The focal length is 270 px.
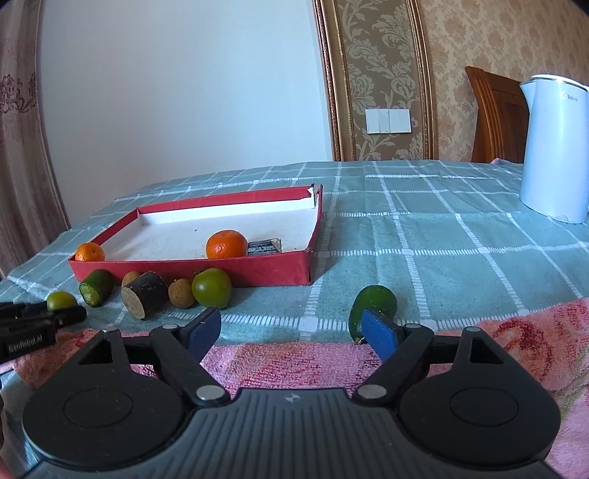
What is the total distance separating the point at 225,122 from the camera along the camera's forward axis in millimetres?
898

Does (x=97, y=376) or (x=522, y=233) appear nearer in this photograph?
(x=97, y=376)

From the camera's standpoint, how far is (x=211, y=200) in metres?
0.411

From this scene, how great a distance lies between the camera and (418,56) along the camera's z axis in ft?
2.442

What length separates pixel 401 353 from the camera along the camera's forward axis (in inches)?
2.85

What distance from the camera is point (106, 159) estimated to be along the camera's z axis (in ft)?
2.951

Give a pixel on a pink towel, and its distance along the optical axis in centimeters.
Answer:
[294, 364], 15.0 centimeters

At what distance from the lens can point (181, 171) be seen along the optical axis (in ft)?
3.147

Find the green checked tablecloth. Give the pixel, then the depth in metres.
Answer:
(423, 236), 0.292 metres

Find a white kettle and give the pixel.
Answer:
(554, 147)

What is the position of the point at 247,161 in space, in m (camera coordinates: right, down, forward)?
(-0.162, -0.307, 0.966)

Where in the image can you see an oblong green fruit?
[376, 303]

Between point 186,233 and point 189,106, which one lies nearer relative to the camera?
point 186,233

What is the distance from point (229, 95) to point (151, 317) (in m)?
0.879

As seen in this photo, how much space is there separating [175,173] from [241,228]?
2.454ft

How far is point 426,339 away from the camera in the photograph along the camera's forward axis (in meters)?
0.079

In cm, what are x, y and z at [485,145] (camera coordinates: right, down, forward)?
(76.3, -39.7, 84.2)

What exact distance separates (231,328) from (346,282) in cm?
10.4

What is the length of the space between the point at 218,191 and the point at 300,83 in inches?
22.37

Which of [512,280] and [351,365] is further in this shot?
[512,280]

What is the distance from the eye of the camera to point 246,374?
146 millimetres
